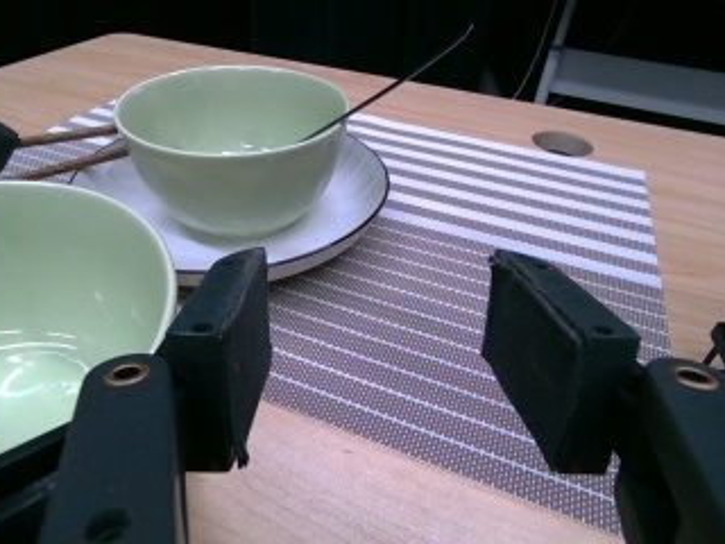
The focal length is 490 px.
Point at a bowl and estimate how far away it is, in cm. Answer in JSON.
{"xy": [218, 123], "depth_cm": 31.0}
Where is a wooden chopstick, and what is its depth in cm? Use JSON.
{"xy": [30, 141], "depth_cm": 28.7}
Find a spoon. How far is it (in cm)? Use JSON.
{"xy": [325, 130], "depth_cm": 24.4}
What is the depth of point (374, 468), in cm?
18.2
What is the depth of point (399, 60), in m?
2.04
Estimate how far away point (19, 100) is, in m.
0.44
